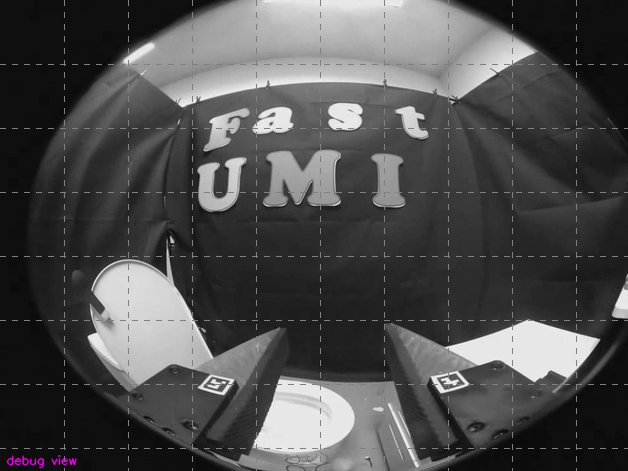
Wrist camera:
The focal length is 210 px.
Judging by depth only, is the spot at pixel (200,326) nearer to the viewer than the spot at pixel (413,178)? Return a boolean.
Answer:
False
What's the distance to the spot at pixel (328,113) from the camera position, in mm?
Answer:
The spot at pixel (328,113) sits about 1125 millimeters away.
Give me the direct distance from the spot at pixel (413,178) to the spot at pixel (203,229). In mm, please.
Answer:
Somewhere around 1375 millimeters.
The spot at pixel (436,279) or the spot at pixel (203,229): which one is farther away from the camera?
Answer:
The spot at pixel (203,229) is further away.
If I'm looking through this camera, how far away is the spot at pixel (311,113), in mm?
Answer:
Around 1141 millimeters.
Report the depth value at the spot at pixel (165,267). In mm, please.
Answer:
Roughly 1224 millimeters.
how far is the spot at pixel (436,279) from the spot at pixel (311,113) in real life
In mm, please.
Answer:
My estimate is 1403 millimeters.
